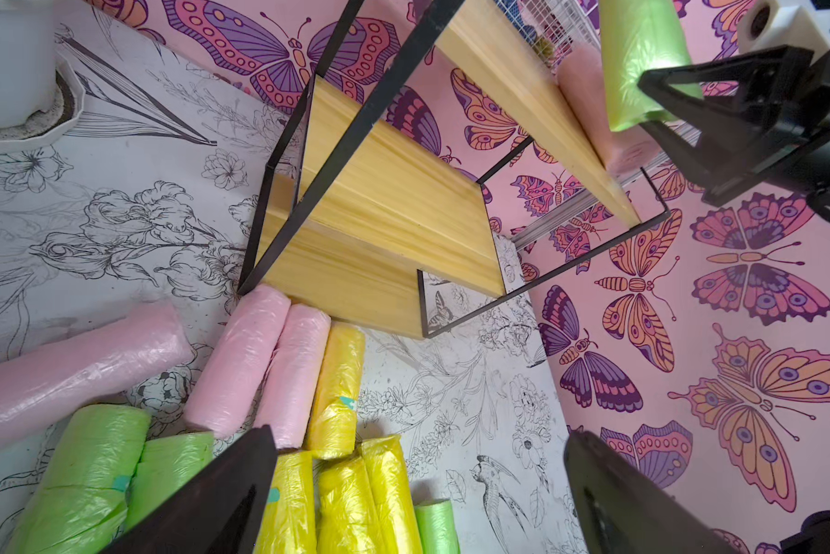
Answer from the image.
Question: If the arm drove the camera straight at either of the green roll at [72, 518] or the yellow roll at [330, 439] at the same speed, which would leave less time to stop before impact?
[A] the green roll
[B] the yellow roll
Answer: A

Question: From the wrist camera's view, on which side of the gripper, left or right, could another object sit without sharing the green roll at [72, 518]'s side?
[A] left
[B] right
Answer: B

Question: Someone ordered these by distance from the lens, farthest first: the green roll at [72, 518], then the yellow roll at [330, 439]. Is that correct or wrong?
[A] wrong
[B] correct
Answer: A

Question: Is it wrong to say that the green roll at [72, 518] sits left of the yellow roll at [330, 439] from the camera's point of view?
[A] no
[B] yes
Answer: A

